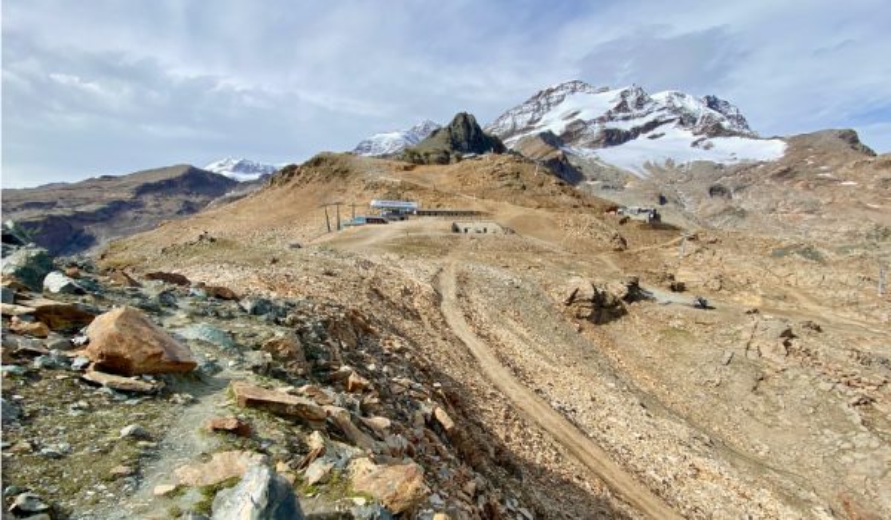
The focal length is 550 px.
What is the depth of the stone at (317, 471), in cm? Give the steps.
Edge pixels: (326, 458), (309, 485)
Actual size ≈ 35.3 cm
Size in the image = √((326 − 309)² + (485 − 458)²) = 32 px
Depth = focal length × actual size / size in the image = 550 × 35.3 / 32 = 606.7 cm
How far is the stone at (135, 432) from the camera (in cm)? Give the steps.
Edge pixels: (119, 432), (150, 435)
Actual size ≈ 36.3 cm
Size in the image = √((150 − 119)² + (435 − 432)²) = 31 px
Depth = focal length × actual size / size in the image = 550 × 36.3 / 31 = 644.0 cm
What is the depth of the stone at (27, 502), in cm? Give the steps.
Edge pixels: (13, 499), (49, 508)
Actual size ≈ 33.3 cm
Size in the image = √((49 − 13)² + (508 − 499)²) = 37 px
Depth = focal length × actual size / size in the image = 550 × 33.3 / 37 = 495.0 cm
